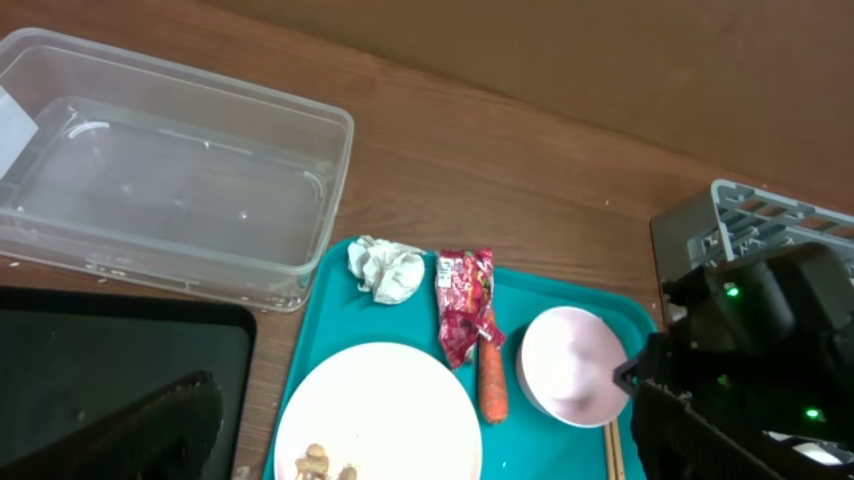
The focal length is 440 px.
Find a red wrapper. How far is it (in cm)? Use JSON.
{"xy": [463, 266], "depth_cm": 47.7}
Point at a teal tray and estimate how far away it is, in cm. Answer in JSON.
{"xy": [535, 447], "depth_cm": 44.0}
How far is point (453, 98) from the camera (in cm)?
63.8
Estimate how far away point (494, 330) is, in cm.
45.8
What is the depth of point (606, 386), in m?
0.46
